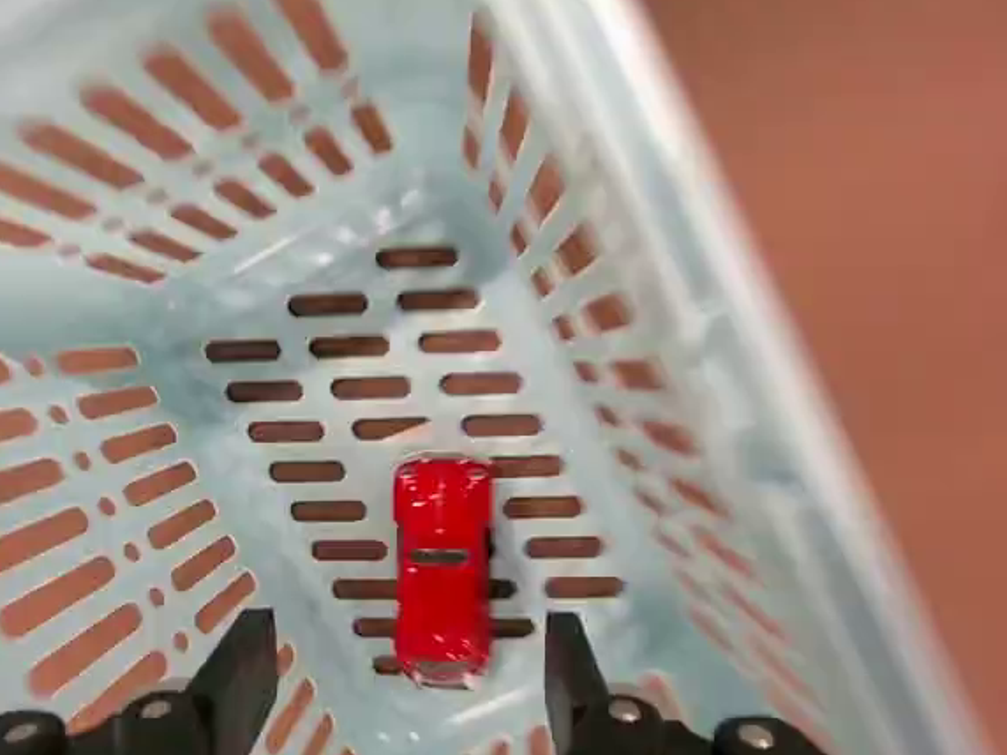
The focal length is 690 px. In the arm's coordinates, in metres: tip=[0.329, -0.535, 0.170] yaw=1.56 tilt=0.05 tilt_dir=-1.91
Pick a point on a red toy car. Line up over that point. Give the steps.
Red toy car: at (443, 491)
Where the gripper would land: (453, 494)
Offset right in the image ≈ -0.004 m
Offset up in the image ≈ 0.001 m
Image right, in the arm's axes = (cos(yaw), sin(yaw)) = (cos(1.56), sin(1.56)) = (0.011, 1.000)
Image up, in the arm's axes = (-sin(yaw), cos(yaw)) = (-1.000, 0.011)
Move = offset right · image right + offset up · image up = -0.004 · (0.011, 1.000) + 0.001 · (-1.000, 0.011) = (-0.001, -0.004) m
Target = tip + move = (0.329, -0.535) + (-0.001, -0.004) = (0.328, -0.539) m
Distance to move = √((-0.001)² + (-0.004)²) = 0.004 m
Lined up before moving (within 0.02 m)? 0.004 < 0.02, so yes
